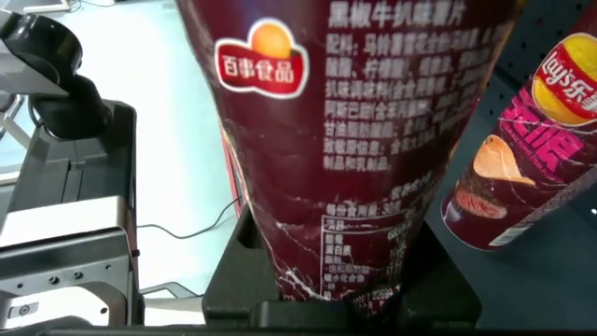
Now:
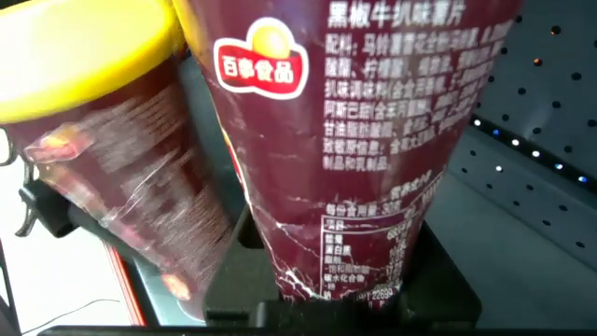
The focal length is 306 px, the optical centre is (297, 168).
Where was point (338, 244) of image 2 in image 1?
moved
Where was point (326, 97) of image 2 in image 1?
moved
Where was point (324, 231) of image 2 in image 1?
moved
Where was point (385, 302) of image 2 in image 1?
on the gripper
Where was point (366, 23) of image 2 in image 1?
moved
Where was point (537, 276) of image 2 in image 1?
out of view
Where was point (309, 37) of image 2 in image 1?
moved
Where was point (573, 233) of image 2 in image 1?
out of view
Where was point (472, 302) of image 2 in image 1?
on the gripper
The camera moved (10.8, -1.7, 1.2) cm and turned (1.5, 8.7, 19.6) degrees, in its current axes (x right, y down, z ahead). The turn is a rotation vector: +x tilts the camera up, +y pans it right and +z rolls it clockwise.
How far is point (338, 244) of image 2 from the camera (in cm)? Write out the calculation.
In image 1: it moved, so can't triangulate
Depth ≈ 5.7 cm
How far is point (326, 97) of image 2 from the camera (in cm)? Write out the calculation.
In image 1: it moved, so can't triangulate
Depth ≈ 4.1 cm
